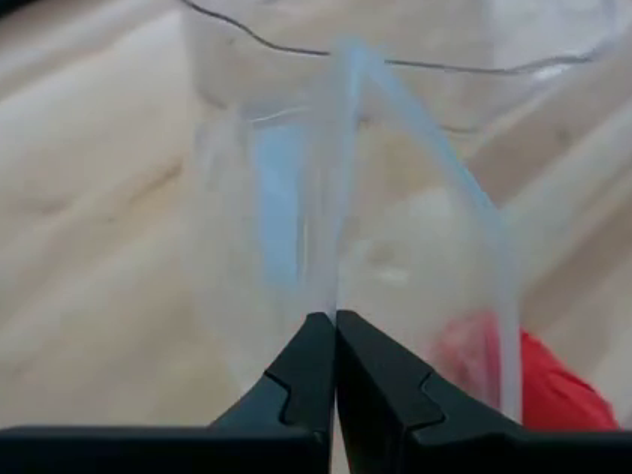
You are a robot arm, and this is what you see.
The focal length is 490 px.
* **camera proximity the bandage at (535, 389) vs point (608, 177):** bandage at (535, 389)
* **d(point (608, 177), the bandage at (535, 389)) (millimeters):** 193
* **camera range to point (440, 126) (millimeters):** 377
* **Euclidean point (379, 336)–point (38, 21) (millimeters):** 366
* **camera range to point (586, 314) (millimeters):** 358
